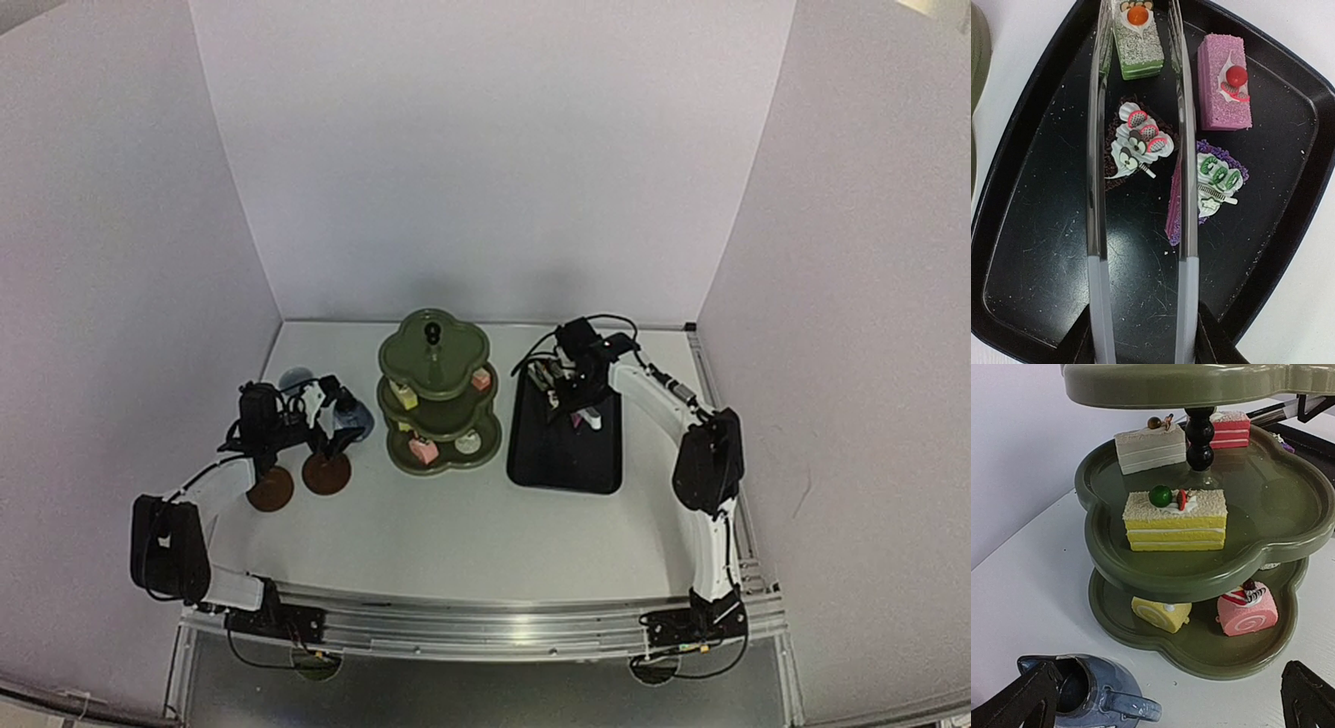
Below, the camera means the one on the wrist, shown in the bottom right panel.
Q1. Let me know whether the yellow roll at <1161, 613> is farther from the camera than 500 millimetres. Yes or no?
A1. no

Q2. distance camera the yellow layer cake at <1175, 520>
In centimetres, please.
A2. It's about 17 centimetres away.

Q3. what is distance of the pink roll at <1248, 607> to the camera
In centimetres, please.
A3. Approximately 24 centimetres.

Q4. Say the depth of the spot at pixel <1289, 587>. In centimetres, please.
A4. Estimated at 29 centimetres.

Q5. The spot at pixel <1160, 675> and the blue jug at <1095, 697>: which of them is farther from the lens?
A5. The spot at pixel <1160, 675> sits farther back.

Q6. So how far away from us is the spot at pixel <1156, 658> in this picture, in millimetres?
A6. About 276 millimetres from the camera.

